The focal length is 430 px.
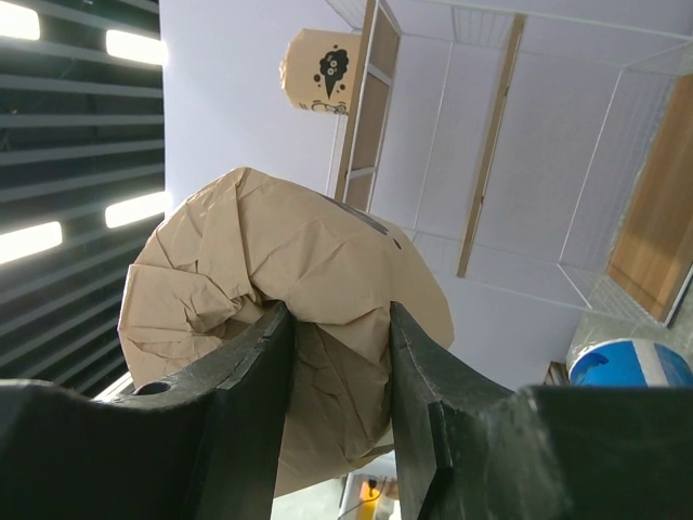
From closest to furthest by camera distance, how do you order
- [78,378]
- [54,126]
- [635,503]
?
[635,503], [54,126], [78,378]

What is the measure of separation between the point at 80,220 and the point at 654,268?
8.760 feet

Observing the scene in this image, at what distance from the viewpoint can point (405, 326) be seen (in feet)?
0.373

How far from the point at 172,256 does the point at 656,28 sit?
29.39 inches

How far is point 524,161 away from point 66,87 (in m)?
2.305

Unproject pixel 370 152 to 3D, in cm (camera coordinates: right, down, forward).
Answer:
(2.4, -15.7, 63.2)

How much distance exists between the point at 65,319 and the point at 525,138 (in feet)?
8.777

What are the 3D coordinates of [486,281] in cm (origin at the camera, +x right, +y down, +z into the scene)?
(24.7, 4.4, 79.4)

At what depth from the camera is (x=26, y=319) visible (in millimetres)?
2199

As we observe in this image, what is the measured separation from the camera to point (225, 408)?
7.0 cm

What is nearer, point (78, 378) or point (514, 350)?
point (514, 350)

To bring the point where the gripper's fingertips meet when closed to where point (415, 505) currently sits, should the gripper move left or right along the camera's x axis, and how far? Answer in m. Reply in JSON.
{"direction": "right", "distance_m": 0.017}

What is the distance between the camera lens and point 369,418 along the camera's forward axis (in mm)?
127

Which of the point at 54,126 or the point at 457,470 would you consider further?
the point at 54,126

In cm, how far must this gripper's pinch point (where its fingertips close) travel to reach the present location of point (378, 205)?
61.3

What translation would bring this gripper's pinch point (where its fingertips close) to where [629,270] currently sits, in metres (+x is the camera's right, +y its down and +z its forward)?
(0.390, -0.001, 0.440)

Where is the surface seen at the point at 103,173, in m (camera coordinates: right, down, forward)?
(-1.456, -0.486, 2.444)

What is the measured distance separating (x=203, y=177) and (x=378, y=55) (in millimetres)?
462

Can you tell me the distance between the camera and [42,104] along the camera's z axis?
201.4cm

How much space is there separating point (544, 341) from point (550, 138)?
1.256 feet

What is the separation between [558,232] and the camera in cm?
70.7

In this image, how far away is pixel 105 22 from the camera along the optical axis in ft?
7.079

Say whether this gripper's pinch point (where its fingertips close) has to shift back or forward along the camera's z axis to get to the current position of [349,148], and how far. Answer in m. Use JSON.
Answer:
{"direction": "forward", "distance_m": 0.374}

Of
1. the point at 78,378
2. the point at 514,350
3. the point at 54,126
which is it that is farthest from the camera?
the point at 78,378

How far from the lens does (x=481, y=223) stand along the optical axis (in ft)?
2.421

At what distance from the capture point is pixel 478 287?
2.639ft

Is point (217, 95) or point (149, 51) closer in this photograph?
point (217, 95)
